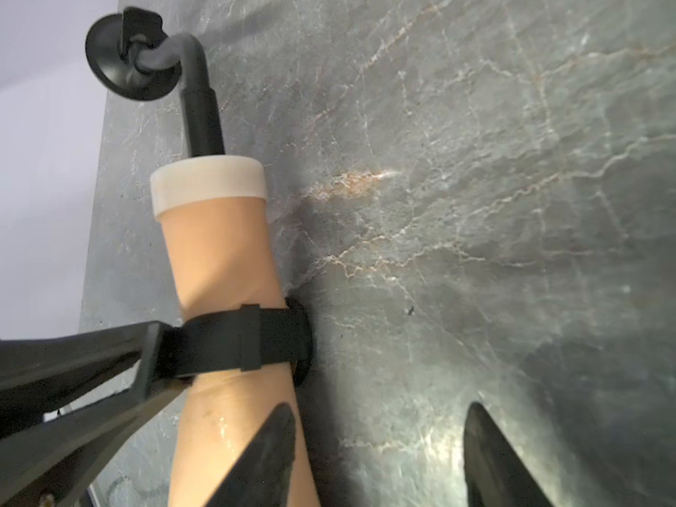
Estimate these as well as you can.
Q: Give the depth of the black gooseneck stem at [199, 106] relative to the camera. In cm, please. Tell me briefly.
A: The black gooseneck stem at [199, 106] lies at roughly 17.3 centimeters from the camera.
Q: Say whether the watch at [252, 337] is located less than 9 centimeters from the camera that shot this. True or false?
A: false
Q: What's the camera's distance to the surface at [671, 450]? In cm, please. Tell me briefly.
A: The distance from the camera to the surface at [671, 450] is 7.8 centimeters.
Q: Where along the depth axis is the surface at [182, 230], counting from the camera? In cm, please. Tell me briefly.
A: The surface at [182, 230] lies at roughly 15.8 centimeters from the camera.
